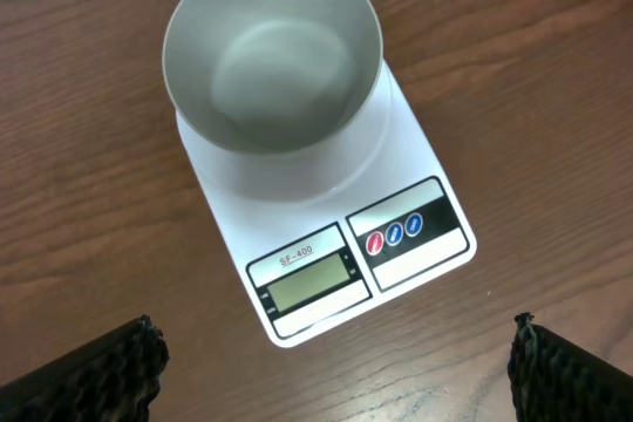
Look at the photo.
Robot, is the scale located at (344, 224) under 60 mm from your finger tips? Nope
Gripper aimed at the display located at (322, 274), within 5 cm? Nope
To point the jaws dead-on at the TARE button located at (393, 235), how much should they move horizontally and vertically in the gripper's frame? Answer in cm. 3.5 cm to the right / 5.3 cm down
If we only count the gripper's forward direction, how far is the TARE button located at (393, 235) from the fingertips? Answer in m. 0.150 m
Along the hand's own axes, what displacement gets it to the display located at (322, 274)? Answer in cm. 1.1 cm to the left / 7.6 cm down / 13.7 cm forward
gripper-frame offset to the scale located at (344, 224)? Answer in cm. 0.3 cm to the right / 4.7 cm down / 15.3 cm forward
